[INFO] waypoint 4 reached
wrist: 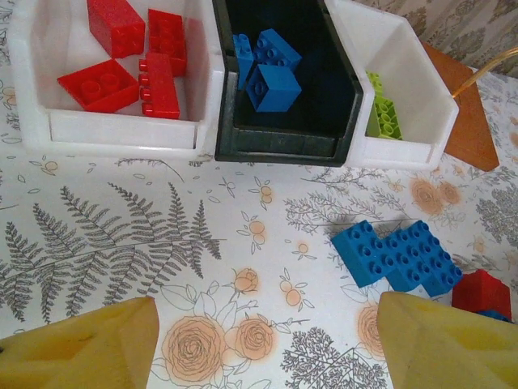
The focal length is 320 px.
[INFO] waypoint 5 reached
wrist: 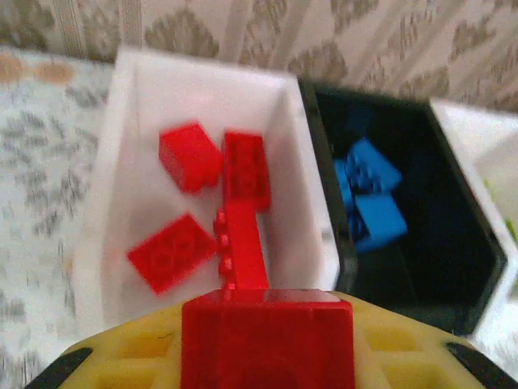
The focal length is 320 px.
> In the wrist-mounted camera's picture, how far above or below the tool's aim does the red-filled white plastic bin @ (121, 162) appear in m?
Move 0.011 m up.
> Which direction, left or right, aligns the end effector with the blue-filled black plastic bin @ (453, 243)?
Right for the blue-filled black plastic bin @ (453, 243).
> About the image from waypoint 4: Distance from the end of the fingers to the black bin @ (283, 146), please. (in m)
I estimate 0.182 m.
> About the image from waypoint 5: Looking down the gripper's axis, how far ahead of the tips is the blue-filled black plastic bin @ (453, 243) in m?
Something like 0.114 m.
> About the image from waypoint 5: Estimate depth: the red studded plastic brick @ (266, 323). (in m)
Maybe 0.051 m.
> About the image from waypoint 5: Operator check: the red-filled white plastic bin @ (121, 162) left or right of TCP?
The red-filled white plastic bin @ (121, 162)? left.
